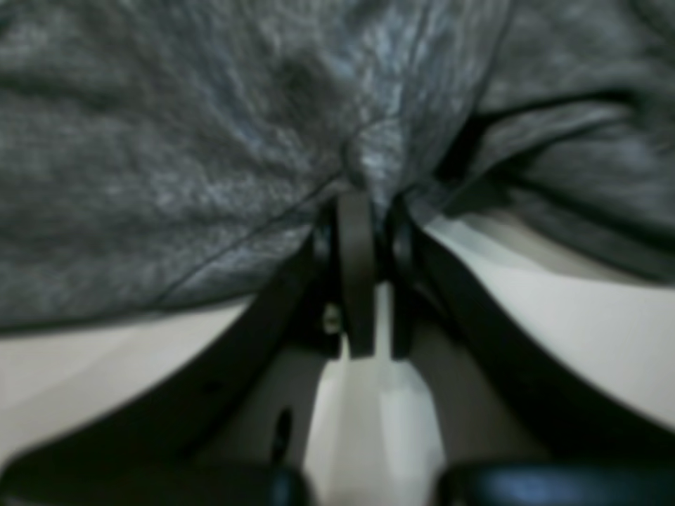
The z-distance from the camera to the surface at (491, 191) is 11.4 cm.
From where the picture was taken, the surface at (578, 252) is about 11.3 cm away.
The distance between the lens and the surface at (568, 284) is 11.3 cm.
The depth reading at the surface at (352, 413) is 12.3 cm.
